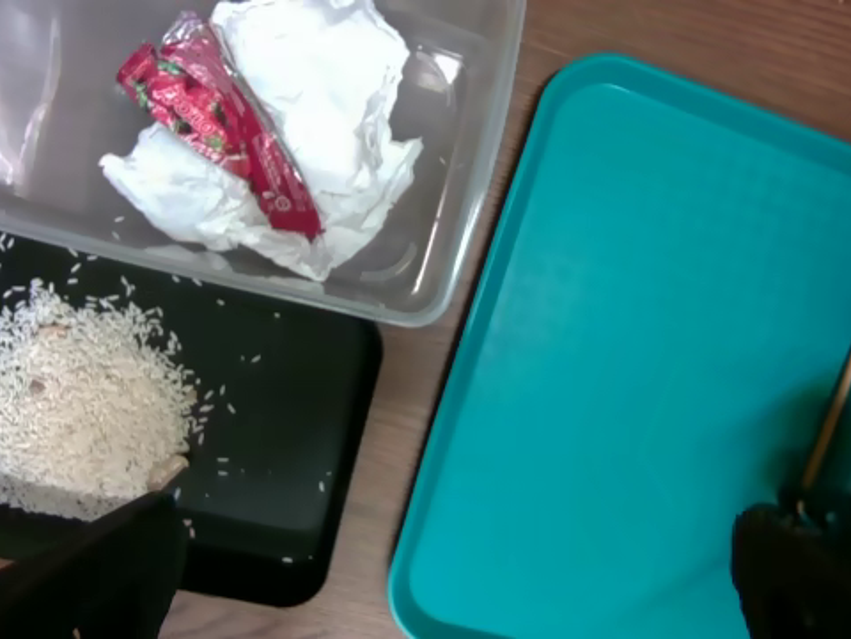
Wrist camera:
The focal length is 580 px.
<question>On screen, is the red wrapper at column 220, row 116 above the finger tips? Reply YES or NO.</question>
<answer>YES</answer>
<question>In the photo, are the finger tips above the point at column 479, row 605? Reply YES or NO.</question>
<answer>YES</answer>
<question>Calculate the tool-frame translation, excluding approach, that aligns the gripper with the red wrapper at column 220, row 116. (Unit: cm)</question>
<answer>13.8 cm to the left, 3.3 cm up</answer>
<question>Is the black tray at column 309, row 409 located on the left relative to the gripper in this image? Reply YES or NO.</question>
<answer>YES</answer>
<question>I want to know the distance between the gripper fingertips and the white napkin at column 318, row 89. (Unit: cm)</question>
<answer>30.2 cm</answer>
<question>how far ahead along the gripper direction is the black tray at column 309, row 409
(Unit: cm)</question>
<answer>24.0 cm</answer>
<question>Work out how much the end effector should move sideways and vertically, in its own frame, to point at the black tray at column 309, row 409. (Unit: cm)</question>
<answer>9.8 cm to the left, 14.4 cm down</answer>
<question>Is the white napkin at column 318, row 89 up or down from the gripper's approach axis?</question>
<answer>up</answer>
